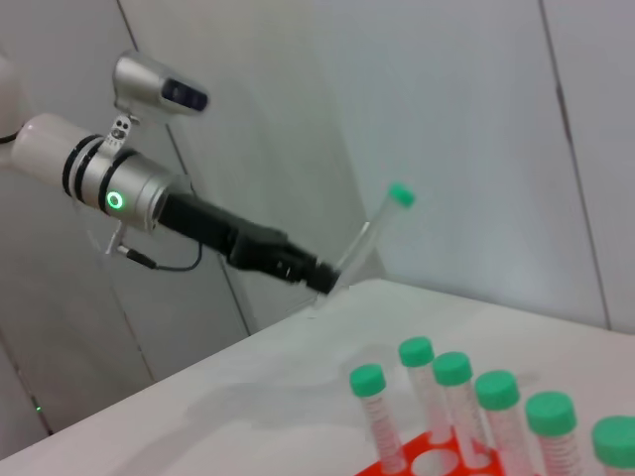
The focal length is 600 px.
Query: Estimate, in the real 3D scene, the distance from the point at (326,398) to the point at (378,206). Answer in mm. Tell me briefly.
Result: As the crow flies, the point at (326,398) to the point at (378,206) is 313 millimetres.
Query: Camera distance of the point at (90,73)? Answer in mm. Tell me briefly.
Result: In camera coordinates, the point at (90,73) has a depth of 1552 millimetres.
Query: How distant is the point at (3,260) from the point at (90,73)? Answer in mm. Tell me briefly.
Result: The point at (90,73) and the point at (3,260) sit about 524 millimetres from each other.
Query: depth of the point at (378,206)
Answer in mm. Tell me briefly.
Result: In this image, the depth of the point at (378,206) is roughly 840 millimetres.
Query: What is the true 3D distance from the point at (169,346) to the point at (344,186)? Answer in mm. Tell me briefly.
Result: The estimated distance from the point at (344,186) to the point at (169,346) is 953 millimetres.
